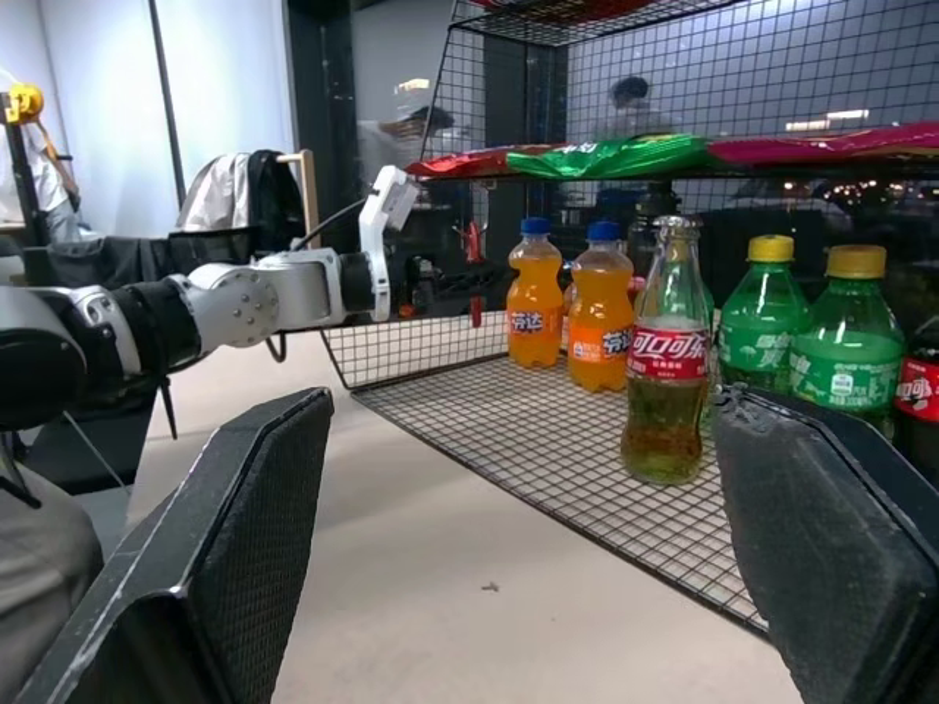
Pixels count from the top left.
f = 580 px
> Give an estimate of the overall length of the bottle at [666, 367].
17.5 cm
> Give me the width of the bottle at [666, 367], please.
4.7 cm
> Guess how far the bottle at [666, 367] is from the lens.
36.9 cm
